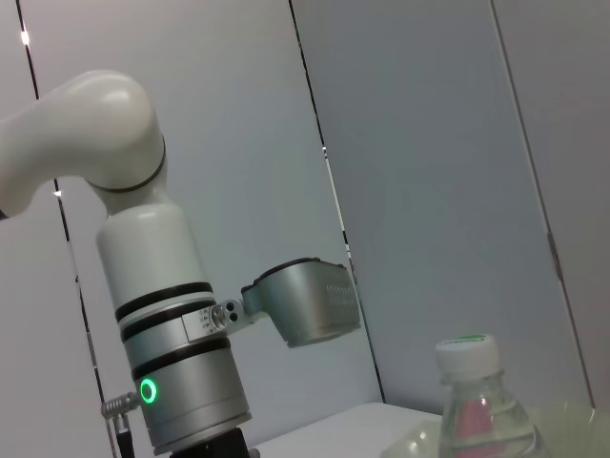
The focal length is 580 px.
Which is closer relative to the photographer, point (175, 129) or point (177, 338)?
point (177, 338)

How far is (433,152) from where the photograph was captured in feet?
2.333

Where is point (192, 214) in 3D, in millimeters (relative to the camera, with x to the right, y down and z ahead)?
(-176, -24, 849)

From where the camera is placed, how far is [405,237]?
0.797 m

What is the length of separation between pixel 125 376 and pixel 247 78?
0.479 m

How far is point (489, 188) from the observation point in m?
0.638

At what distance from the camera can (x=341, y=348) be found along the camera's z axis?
0.915 metres

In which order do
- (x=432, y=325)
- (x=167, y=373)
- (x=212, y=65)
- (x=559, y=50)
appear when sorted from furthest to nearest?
(x=212, y=65) > (x=432, y=325) > (x=559, y=50) > (x=167, y=373)

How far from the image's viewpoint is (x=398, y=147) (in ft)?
2.530

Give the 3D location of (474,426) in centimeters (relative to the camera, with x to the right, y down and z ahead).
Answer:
(8.4, 10.2, 30.2)

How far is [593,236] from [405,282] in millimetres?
317

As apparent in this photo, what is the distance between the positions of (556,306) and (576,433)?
4.96 inches

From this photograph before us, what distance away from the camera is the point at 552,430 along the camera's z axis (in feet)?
1.763

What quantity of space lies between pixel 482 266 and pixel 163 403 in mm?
451

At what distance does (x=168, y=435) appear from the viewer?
1.049 feet

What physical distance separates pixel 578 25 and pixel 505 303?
0.298 meters

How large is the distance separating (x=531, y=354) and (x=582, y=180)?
0.205m

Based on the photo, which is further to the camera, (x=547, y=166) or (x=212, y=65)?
(x=212, y=65)

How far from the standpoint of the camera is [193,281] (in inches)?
13.85

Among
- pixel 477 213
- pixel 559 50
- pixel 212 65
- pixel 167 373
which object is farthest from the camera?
pixel 212 65

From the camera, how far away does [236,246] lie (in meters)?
0.870

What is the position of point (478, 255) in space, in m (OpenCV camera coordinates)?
(0.195, 0.029, 0.674)

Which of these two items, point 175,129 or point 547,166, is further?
point 175,129
